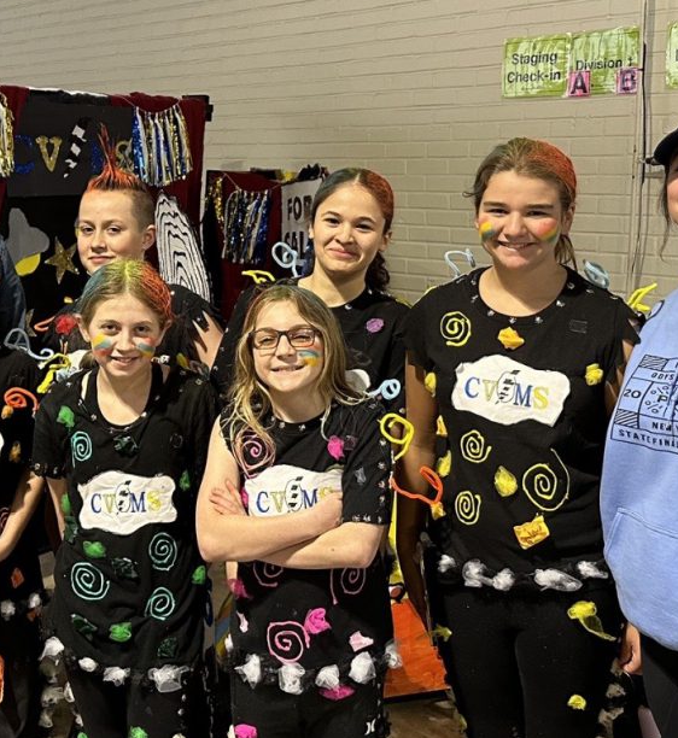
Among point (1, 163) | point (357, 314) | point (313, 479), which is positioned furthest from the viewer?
point (1, 163)

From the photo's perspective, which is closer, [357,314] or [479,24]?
[357,314]

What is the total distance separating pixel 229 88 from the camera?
5027 millimetres

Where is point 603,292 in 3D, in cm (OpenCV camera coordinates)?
(46, -13, 169)

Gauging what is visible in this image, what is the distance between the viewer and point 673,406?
1.33m

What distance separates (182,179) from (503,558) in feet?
9.75

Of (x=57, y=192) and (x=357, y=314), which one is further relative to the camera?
(x=57, y=192)

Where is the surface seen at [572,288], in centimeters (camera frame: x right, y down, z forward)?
(40, -14, 166)

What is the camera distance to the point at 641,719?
8.03 ft

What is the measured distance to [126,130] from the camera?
397 cm

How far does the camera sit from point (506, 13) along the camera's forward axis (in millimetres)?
3868

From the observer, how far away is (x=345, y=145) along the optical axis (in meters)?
4.55

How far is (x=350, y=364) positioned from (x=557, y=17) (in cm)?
244

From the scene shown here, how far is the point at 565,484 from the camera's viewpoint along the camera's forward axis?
5.24 ft

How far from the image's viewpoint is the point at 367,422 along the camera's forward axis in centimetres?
161

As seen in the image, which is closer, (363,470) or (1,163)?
(363,470)

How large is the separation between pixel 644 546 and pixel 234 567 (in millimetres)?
676

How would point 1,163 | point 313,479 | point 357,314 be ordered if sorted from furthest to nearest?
point 1,163
point 357,314
point 313,479

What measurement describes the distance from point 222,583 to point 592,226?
1963mm

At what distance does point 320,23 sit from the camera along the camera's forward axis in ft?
14.9

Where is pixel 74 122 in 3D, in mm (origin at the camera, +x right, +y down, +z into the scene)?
(-1072, -997, 3803)

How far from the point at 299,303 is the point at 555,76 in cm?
258

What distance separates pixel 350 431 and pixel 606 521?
1.38ft
